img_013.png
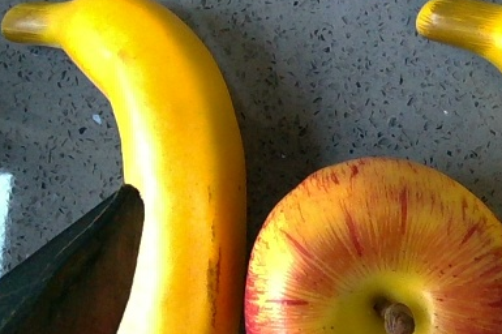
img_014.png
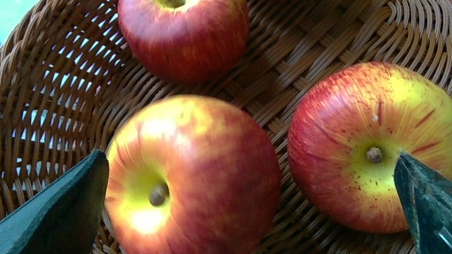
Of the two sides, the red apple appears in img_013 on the right.
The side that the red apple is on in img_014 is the right.
